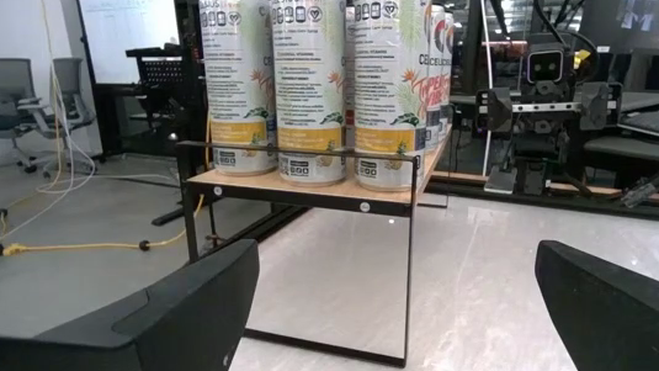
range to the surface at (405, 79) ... 279mm
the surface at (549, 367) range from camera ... 328mm
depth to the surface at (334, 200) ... 292mm
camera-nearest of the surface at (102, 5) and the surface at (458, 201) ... The surface at (458, 201)
